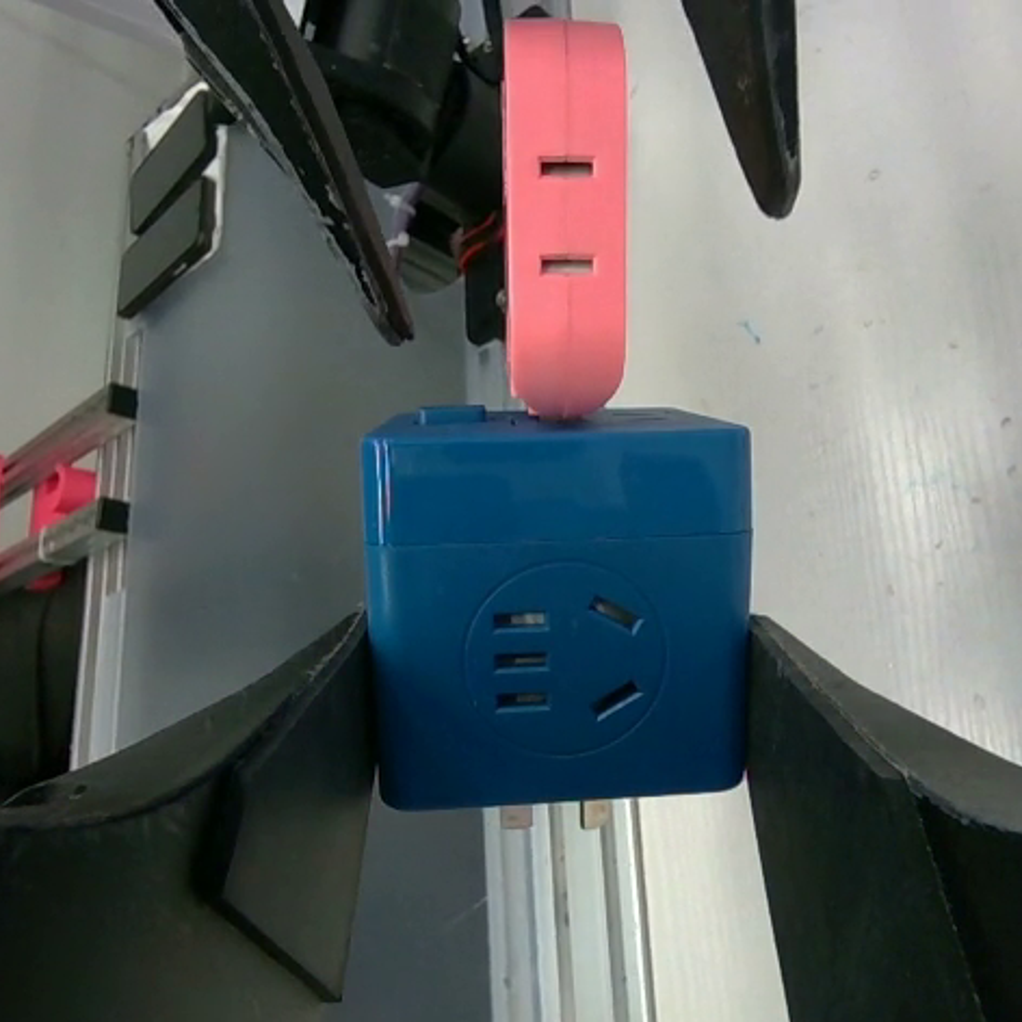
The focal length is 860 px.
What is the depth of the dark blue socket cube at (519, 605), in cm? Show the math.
Real size ≈ 5.8 cm
Edge pixels: (369, 610), (748, 598)
Size in the image = √((748 - 369)² + (610 - 598)²) = 379 px
Depth = focal length · real size / size in the image = 860 · 5.8 / 379 = 13.2 cm
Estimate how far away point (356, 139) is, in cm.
38.9
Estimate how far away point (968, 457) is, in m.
0.31
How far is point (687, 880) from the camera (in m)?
0.35
